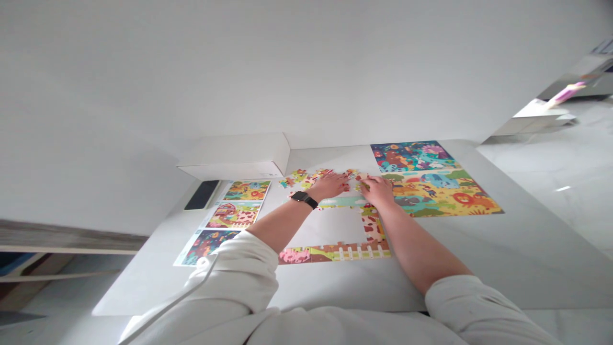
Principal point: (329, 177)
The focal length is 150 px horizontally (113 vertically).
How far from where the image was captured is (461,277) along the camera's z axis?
0.956 ft

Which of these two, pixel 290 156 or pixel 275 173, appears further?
pixel 290 156

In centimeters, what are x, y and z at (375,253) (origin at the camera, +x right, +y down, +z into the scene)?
(12.3, 27.0, 40.3)

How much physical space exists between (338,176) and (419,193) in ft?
0.96

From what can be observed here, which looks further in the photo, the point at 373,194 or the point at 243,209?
the point at 243,209

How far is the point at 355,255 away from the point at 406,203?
0.27 m

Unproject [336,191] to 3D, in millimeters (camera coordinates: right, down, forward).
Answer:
(24, 62, 488)

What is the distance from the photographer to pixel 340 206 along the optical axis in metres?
0.51

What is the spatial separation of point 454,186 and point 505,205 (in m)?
0.15

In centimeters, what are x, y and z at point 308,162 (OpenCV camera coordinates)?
(-9.5, -8.9, 68.0)

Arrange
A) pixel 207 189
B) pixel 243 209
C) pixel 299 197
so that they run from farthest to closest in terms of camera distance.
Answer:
pixel 207 189 → pixel 243 209 → pixel 299 197

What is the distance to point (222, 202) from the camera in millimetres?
561

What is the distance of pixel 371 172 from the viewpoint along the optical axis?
61.0 centimetres

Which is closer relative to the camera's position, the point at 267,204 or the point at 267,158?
the point at 267,204

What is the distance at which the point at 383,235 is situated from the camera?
0.43 m

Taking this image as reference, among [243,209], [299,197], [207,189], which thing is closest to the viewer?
[299,197]

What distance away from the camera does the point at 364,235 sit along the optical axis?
435 mm

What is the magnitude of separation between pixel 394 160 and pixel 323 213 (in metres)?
0.42

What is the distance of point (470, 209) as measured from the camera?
1.569 feet

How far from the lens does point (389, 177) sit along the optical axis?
58.6 cm

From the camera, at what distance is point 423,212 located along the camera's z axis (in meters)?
0.47

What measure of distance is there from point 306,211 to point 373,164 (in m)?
0.40

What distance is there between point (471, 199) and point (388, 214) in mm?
320
